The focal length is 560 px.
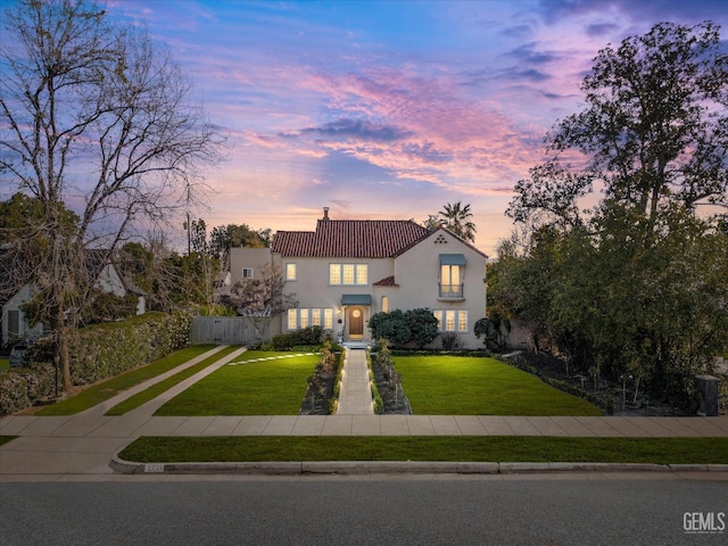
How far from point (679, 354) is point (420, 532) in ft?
44.1

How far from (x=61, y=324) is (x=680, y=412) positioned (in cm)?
1881

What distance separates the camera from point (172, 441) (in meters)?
12.8

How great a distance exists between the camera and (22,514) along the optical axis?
8477mm

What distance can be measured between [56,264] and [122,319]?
11275 mm

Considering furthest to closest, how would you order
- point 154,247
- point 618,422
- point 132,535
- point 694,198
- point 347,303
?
point 347,303 → point 694,198 → point 154,247 → point 618,422 → point 132,535

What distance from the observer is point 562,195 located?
2772 cm

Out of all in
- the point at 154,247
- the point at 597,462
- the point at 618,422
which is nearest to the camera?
the point at 597,462

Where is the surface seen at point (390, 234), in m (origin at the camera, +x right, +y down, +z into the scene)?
(1.72, -2.45, 36.19)

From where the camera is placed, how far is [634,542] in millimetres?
7289

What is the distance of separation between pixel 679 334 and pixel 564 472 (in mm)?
8242

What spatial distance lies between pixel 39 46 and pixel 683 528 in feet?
62.2

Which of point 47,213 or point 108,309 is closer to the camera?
point 47,213

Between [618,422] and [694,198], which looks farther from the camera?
[694,198]

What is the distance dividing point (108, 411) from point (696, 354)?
1741 centimetres

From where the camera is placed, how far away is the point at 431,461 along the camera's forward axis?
11.3 m

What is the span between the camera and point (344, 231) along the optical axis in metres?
36.1

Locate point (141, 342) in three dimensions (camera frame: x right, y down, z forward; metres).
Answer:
(-10.25, 3.23, 25.91)

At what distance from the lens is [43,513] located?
8508mm

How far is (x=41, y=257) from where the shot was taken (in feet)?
54.5

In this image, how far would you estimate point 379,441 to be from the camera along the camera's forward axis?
41.4 feet

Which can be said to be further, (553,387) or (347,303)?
(347,303)

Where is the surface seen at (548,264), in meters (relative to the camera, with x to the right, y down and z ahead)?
(8.51, -0.39, 25.86)
